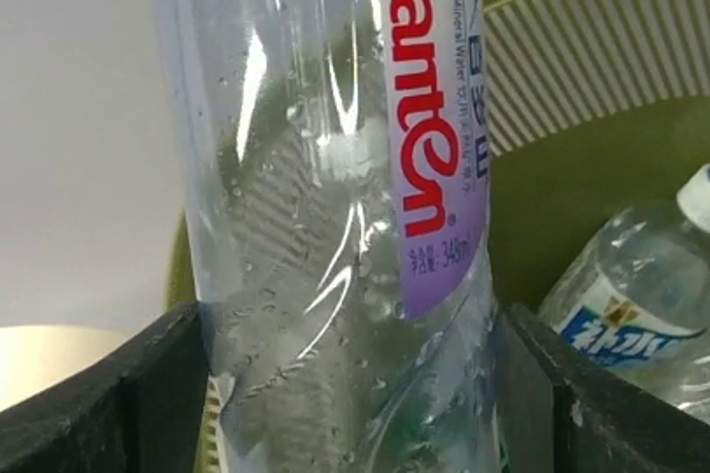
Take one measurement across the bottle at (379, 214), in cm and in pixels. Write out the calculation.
True size: about 5.3 cm
Opposite edges: (187, 226), (486, 208)
Apparent size = sqrt((486 - 187)^2 + (226 - 208)^2) = 300 px
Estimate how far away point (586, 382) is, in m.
0.099
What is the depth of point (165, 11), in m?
0.128
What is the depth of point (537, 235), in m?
0.393
